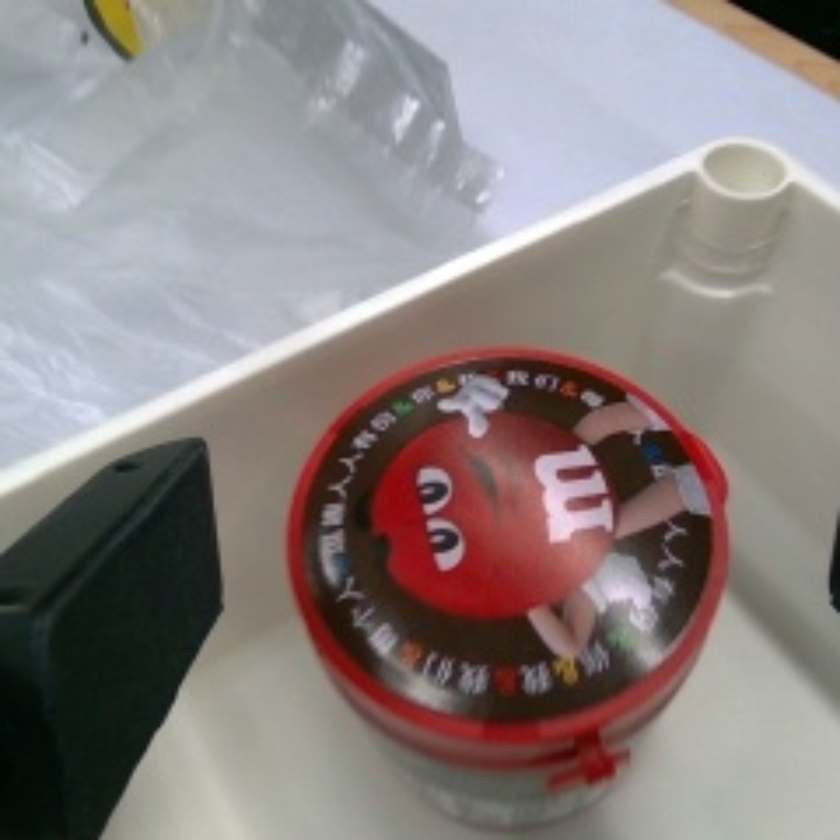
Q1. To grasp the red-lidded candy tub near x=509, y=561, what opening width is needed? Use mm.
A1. 64

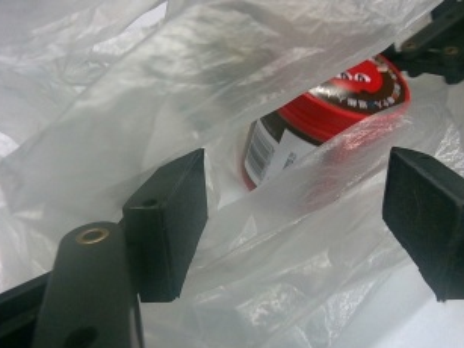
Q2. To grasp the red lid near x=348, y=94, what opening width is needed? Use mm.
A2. 21

